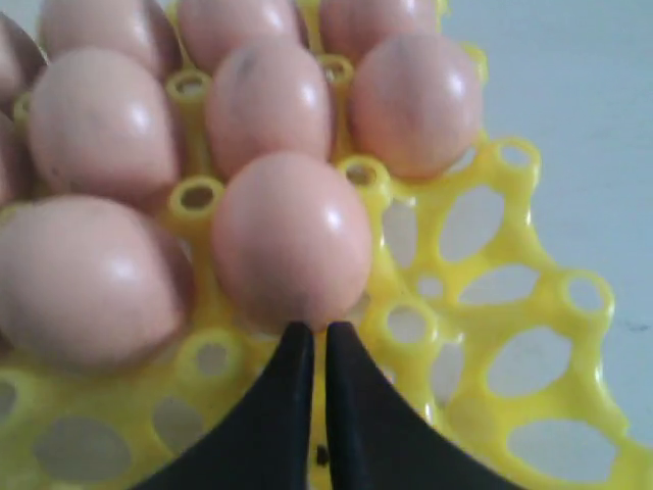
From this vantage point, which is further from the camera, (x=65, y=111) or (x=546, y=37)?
(x=546, y=37)

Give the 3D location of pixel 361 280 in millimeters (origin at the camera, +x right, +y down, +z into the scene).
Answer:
(9, 14, 120)

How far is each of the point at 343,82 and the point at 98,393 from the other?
0.355 feet

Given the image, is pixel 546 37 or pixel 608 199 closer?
pixel 608 199

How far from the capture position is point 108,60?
0.431 feet

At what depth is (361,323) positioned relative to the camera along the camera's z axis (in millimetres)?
129

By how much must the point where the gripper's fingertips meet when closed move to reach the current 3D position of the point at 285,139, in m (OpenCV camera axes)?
(-0.010, -0.054, 0.011)

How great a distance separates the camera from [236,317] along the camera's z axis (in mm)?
124

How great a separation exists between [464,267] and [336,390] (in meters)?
0.081

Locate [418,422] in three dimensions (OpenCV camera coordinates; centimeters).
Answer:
(1.4, 3.0, 7.7)

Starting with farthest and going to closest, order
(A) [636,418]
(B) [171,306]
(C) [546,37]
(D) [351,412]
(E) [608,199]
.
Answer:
1. (C) [546,37]
2. (E) [608,199]
3. (A) [636,418]
4. (B) [171,306]
5. (D) [351,412]

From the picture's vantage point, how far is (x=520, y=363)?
165 mm

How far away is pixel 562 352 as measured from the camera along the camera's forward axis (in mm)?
167

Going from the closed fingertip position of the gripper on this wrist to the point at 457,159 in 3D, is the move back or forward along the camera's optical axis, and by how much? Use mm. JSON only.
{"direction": "forward", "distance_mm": 28}

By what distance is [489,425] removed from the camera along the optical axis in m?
0.141

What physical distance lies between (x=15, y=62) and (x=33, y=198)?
5.0 centimetres

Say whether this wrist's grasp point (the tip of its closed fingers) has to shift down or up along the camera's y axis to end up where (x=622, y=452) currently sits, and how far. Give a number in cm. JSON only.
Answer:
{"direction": "down", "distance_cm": 3.0}

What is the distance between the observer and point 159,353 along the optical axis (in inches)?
4.63

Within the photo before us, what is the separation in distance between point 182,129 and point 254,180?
3.9cm

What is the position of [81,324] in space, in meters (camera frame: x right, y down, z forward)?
(-0.049, 0.020, 0.103)

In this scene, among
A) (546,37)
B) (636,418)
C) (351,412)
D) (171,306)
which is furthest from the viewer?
(546,37)

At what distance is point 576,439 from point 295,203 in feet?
0.375

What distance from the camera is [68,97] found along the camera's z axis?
0.407ft

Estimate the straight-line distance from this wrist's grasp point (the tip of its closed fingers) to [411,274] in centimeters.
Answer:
4.7

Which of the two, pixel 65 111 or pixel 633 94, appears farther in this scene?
pixel 633 94

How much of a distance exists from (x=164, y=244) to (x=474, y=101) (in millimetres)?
92

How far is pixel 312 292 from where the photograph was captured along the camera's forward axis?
0.113 m
